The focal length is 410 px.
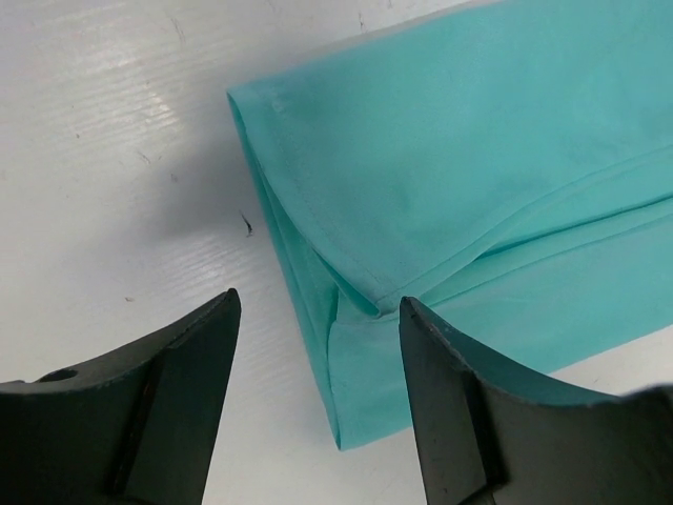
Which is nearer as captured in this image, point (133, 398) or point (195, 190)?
point (133, 398)

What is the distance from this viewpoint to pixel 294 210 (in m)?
0.207

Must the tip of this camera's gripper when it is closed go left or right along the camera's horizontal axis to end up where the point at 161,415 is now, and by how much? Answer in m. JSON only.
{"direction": "left", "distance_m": 0.030}

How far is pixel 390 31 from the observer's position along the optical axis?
19.1 cm

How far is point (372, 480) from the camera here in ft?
0.967

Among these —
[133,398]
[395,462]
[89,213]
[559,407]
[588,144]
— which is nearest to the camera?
[559,407]

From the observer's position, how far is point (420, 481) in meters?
0.308

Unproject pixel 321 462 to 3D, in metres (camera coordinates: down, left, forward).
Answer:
(0.140, 0.009, 0.276)

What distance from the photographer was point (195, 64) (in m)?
0.176

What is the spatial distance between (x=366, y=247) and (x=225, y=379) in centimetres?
11.2

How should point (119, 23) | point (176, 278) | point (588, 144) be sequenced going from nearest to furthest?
point (119, 23) → point (176, 278) → point (588, 144)

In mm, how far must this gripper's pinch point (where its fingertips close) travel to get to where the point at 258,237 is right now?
75

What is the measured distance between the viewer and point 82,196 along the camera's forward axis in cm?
18.3

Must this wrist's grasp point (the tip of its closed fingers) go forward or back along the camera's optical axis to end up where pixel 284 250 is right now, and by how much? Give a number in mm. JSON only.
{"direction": "forward", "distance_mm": 67}

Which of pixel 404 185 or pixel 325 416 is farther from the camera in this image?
pixel 325 416

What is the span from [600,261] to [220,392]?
0.263 m

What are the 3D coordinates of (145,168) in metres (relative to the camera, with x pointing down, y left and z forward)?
(-0.039, 0.086, 0.186)

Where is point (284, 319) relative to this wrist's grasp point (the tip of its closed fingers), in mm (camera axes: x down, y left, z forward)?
(18, 22, 82)

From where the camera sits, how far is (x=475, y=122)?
0.713ft

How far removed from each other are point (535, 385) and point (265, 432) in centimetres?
21.7

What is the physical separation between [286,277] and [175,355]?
131 mm

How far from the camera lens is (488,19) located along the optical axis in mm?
200

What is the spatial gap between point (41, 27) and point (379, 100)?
14.2 cm

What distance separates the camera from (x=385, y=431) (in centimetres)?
27.0

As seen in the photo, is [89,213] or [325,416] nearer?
[89,213]

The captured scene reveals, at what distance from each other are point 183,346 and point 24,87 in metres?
0.143

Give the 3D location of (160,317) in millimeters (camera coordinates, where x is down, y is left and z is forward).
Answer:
(32, 90, 212)
